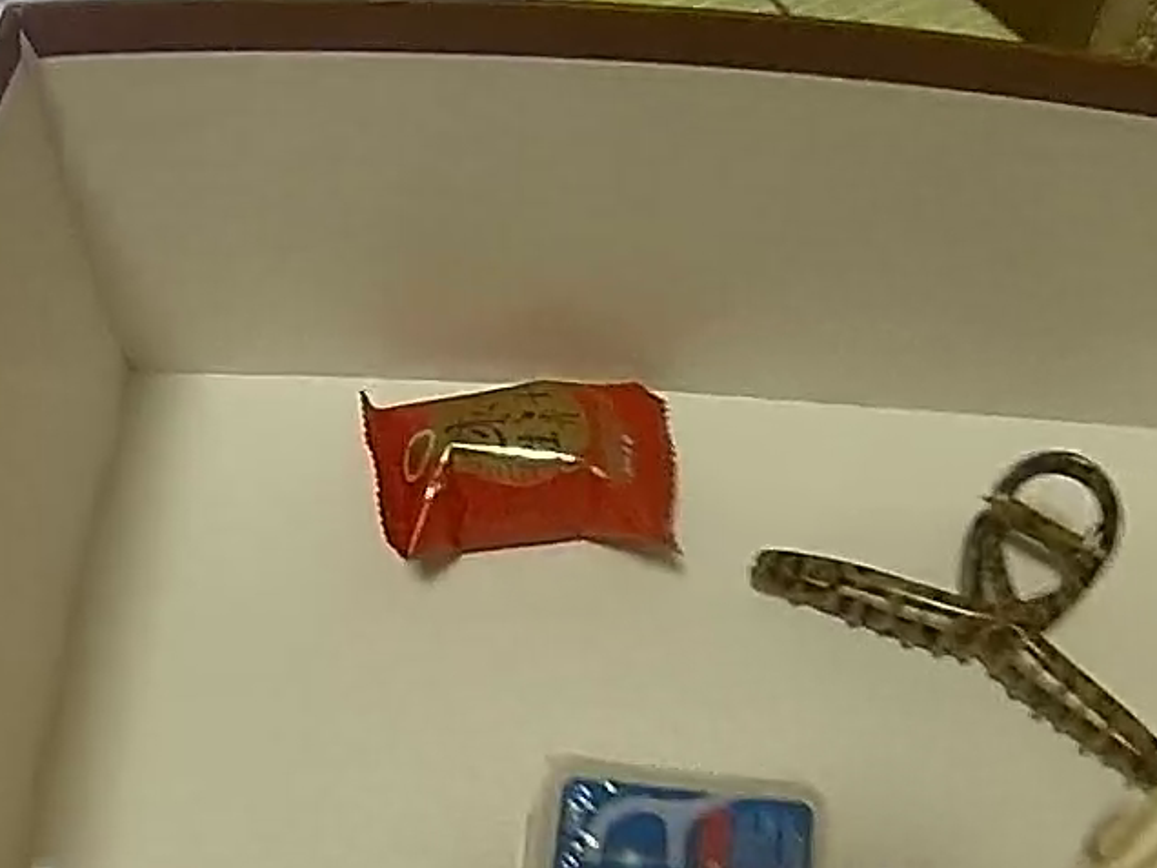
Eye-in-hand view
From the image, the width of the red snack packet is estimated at four centimetres.
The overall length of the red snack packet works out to seven centimetres.
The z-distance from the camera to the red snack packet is twenty-nine centimetres.
